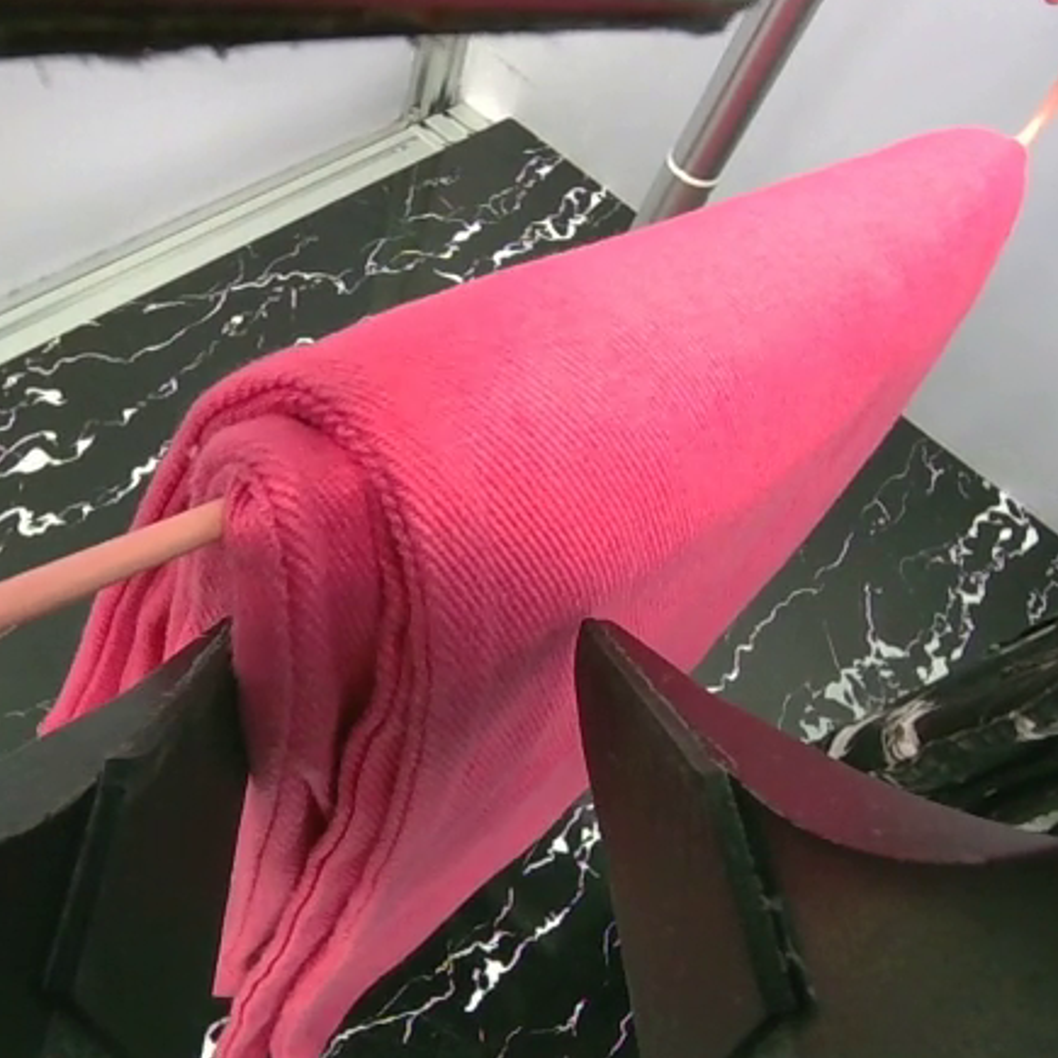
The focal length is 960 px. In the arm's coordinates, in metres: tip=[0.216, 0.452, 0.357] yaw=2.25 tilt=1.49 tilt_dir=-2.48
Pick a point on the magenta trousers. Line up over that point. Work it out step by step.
Magenta trousers: pixel (611, 463)
Where the gripper would land: (414, 642)
Gap right in the image ~ 0.027 m
Gap up in the image ~ 0.021 m
Image right, in the arm's axes = (cos(yaw), sin(yaw)) = (cos(2.25), sin(2.25)) = (-0.628, 0.778)
Image up, in the arm's axes = (-sin(yaw), cos(yaw)) = (-0.778, -0.628)
Move = gap right * image right + gap up * image up = 0.027 * (-0.628, 0.778) + 0.021 * (-0.778, -0.628) = (-0.033, 0.008) m
New position = tip + move = (0.216, 0.452) + (-0.033, 0.008) = (0.183, 0.460) m
Distance to move = sqrt((-0.033)**2 + 0.008**2) = 0.034 m
Lined up before the move (within 0.02 m)? 0.034 >= 0.02, so no
